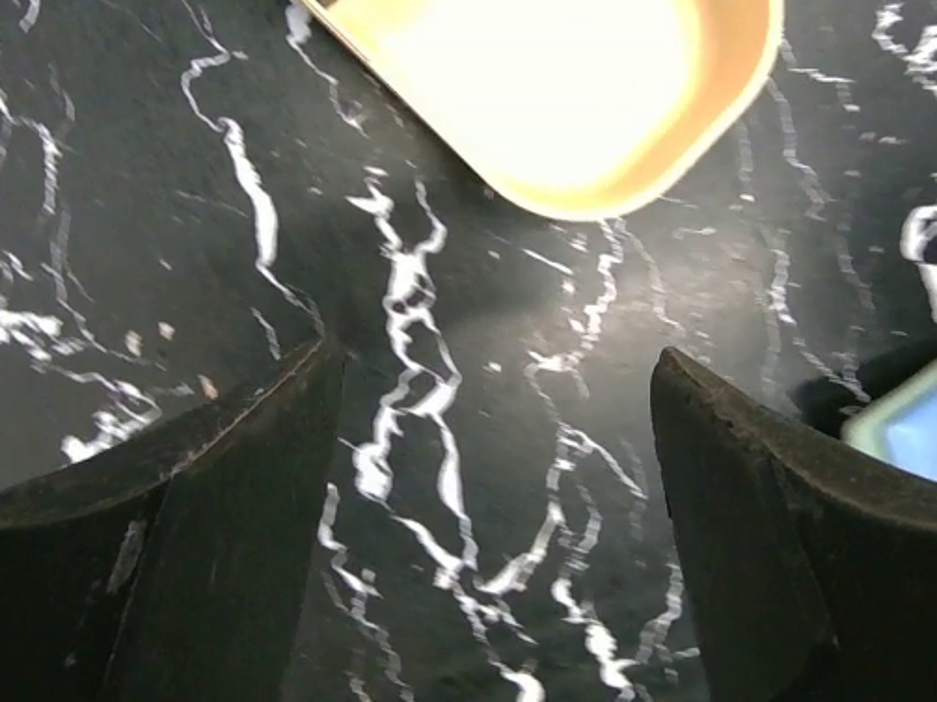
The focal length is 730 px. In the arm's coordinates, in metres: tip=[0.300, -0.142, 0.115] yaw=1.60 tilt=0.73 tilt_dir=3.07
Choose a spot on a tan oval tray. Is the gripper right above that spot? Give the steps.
Tan oval tray: at (580, 21)
Spot straight below the gripper: (473, 280)
Offset right in the picture ≈ 0.034 m
Offset up in the picture ≈ 0.084 m
Picture right, in the arm's axes = (cos(yaw), sin(yaw)) = (cos(1.60), sin(1.60)) = (-0.029, 1.000)
Picture up, in the arm's axes = (-sin(yaw), cos(yaw)) = (-1.000, -0.029)
Move = offset right * picture right + offset up * picture up = 0.034 * (-0.029, 1.000) + 0.084 * (-1.000, -0.029) = (-0.085, 0.032) m
Goal = tip + move = (0.300, -0.142) + (-0.085, 0.032) = (0.215, -0.110) m
Length of the move = sqrt((-0.085)^2 + 0.032^2) = 0.091 m
Lined up (within 0.02 m)? 0.091 >= 0.02, so no
